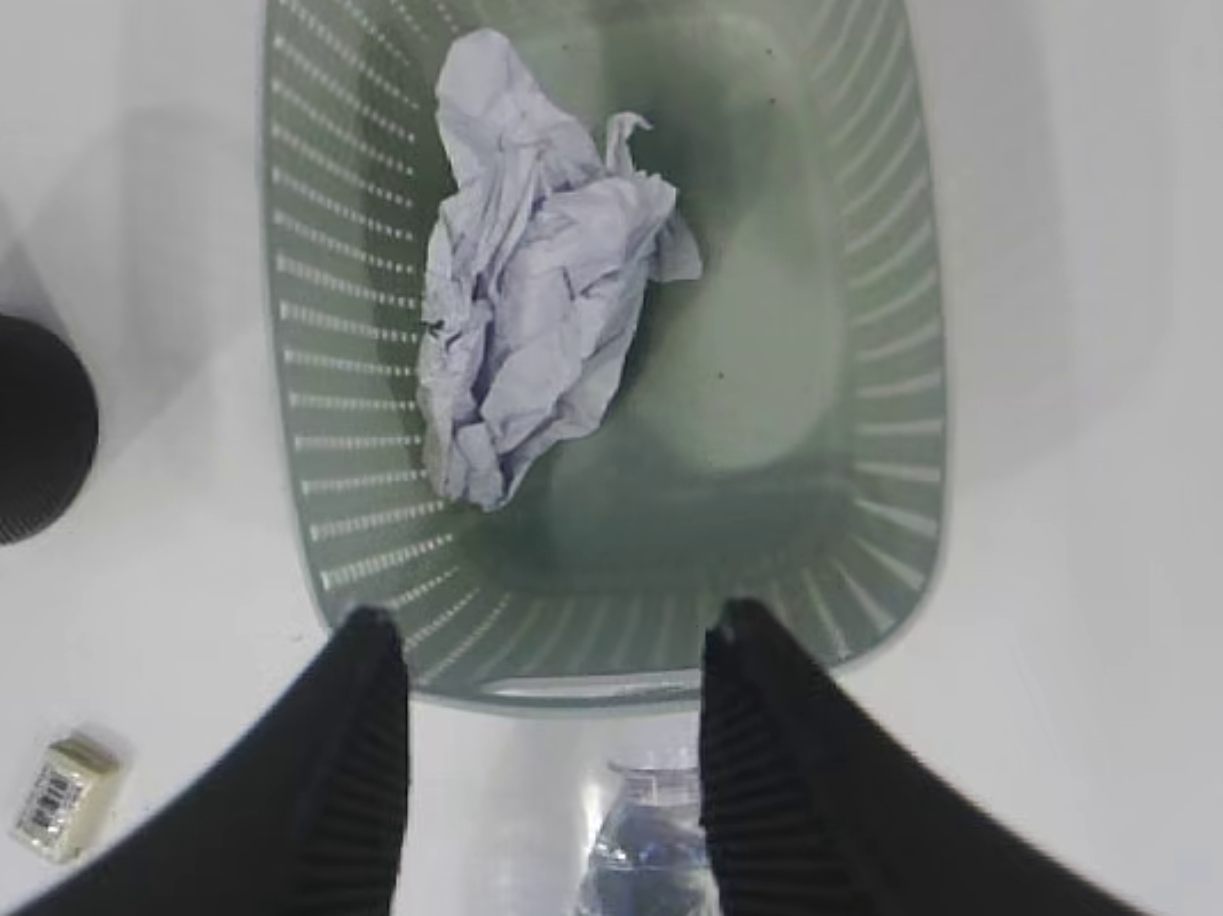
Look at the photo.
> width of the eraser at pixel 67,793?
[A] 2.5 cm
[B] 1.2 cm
[A]
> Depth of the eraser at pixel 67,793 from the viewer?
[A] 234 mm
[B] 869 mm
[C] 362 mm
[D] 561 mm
[C]
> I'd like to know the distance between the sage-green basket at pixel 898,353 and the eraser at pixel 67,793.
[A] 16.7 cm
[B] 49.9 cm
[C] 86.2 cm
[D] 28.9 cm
[D]
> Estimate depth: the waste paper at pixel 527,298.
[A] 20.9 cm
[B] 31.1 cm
[B]
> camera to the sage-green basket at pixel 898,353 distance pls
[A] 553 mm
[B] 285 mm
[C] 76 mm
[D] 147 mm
[B]
